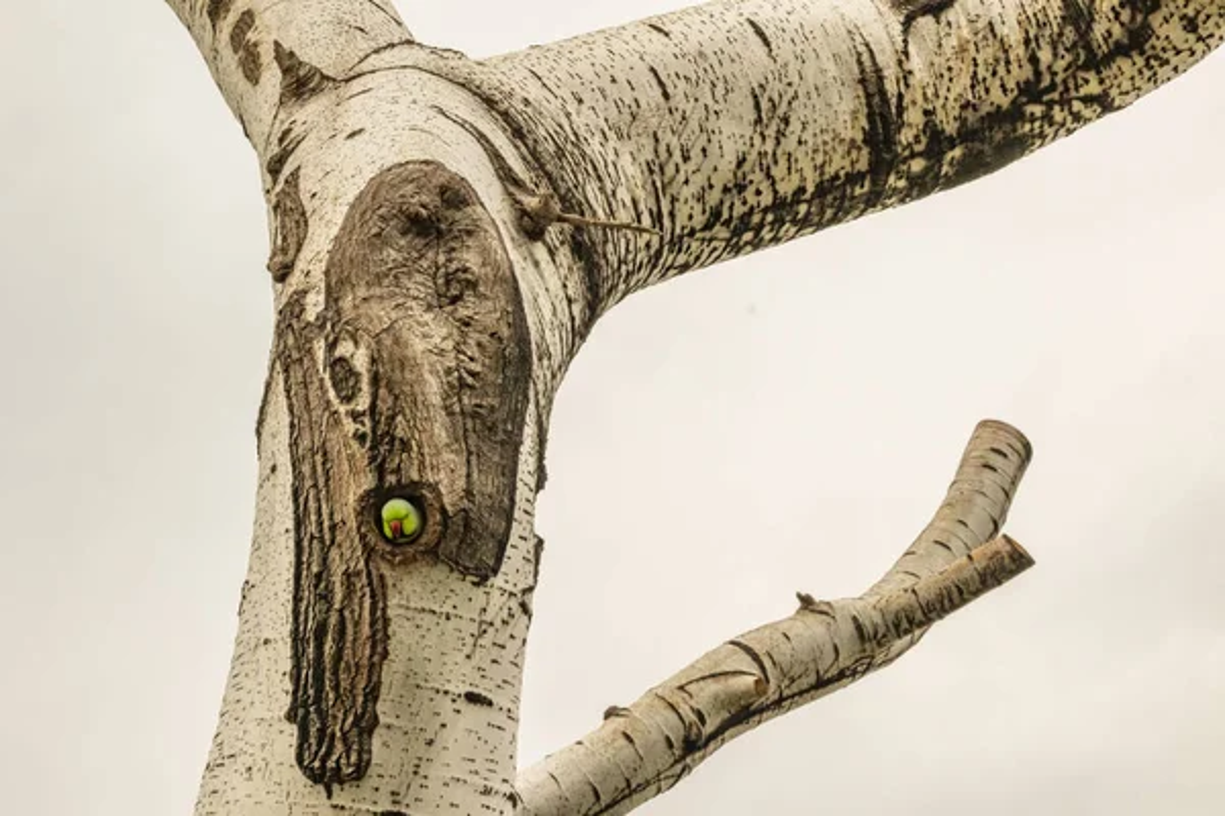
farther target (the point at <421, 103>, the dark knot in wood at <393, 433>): The point at <421, 103>
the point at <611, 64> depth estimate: 11.5 feet
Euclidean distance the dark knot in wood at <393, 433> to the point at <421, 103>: 2.1 feet
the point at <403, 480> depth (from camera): 8.6 feet
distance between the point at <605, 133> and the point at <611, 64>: 0.4 feet
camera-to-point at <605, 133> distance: 11.2 feet
